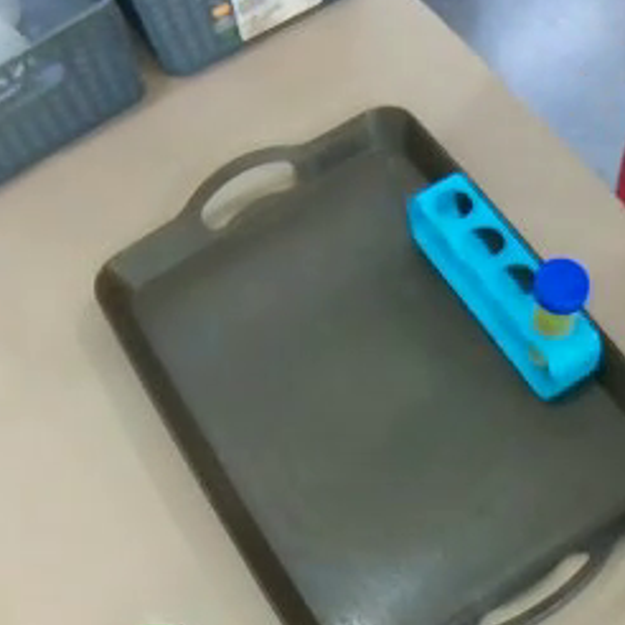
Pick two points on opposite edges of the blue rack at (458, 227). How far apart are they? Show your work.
Physical span ≈ 17.4 cm
Edges: (429, 189), (581, 380)
Span in pixels = √((581 − 429)² + (380 − 189)²) = 244 px
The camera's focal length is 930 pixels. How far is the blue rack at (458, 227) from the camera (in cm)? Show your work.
Distance = focal length × physical span / span in pixels = 930 × 17.4 / 244 = 66.3 cm
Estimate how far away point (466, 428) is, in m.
0.629
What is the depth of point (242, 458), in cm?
63.1
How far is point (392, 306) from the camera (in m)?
0.672
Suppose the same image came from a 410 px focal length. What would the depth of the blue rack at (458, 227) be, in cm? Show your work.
Distance = focal length × physical span / span in pixels = 410 × 17.4 / 244 = 29.2 cm
